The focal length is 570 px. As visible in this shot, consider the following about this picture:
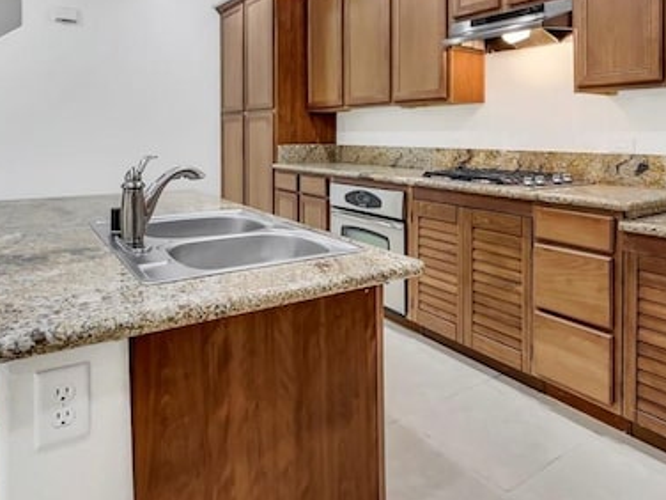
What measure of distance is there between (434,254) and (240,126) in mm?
2871

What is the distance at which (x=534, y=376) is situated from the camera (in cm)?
277

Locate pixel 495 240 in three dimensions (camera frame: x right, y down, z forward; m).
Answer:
(0.82, -0.05, 2.84)

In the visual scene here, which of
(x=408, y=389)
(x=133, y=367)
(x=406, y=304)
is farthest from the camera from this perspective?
(x=406, y=304)

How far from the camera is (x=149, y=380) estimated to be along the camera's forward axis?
3.59 feet

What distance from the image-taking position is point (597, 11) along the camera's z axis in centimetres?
257

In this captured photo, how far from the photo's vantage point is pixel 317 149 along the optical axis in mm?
5027

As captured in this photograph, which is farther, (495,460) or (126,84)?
(126,84)

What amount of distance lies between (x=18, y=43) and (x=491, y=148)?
4.01 metres

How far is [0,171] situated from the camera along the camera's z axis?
4.87m

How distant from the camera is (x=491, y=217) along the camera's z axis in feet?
9.33

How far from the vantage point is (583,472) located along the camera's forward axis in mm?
2112

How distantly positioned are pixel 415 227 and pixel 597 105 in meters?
1.17

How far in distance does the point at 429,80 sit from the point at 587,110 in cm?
101

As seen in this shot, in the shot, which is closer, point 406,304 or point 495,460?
point 495,460

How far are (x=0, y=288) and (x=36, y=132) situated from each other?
4447mm

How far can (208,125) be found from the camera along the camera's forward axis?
5.79m

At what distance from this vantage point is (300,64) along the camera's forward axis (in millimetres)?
4878

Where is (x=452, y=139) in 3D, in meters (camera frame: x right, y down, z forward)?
(0.82, -0.76, 3.86)

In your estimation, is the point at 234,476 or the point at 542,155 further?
the point at 542,155

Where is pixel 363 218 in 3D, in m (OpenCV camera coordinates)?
(0.21, -0.21, 3.79)

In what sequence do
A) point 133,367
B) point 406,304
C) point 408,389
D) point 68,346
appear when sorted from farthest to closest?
1. point 406,304
2. point 408,389
3. point 133,367
4. point 68,346

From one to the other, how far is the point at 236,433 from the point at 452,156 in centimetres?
299
